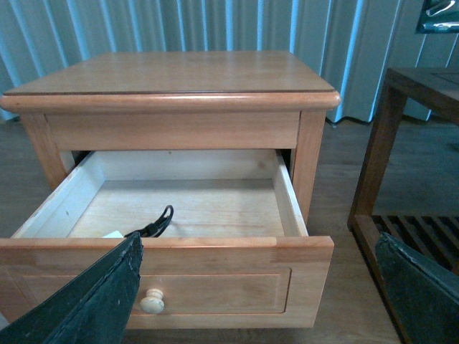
<question>I need to know whether the charger @ column 151, row 228 is less than 100mm from the hand's fingertips.</question>
<answer>no</answer>
<question>If the gripper moves 300mm in the direction it points, is it still short of the drawer @ column 216, row 283, or not?</question>
<answer>no</answer>
<question>How much do the fingers need to go left or right to get in line with the drawer @ column 216, row 283? Answer in a sentence.</question>
<answer>The sideways correction needed to align the end effector with the drawer @ column 216, row 283 is 23mm to the left.</answer>
